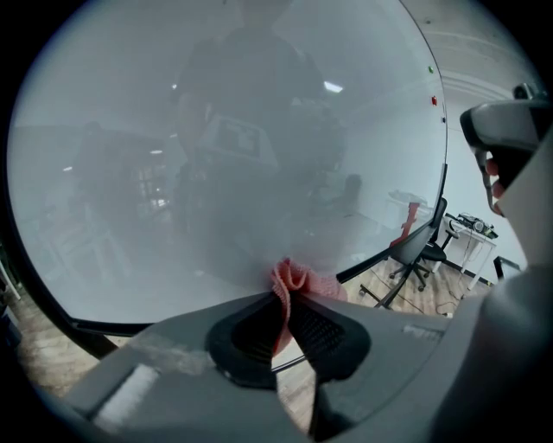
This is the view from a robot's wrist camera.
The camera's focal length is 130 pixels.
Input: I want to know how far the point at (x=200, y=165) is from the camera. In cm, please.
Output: Roughly 6.1 cm.
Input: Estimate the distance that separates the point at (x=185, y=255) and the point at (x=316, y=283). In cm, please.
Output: approx 11.2 cm
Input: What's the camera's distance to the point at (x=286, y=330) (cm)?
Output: I'd say 9.3 cm.
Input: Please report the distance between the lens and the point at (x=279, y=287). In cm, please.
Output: The depth is 9.7 cm.
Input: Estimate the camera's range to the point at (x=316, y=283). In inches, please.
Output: 4.2 in.
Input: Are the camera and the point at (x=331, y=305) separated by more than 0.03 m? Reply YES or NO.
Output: YES
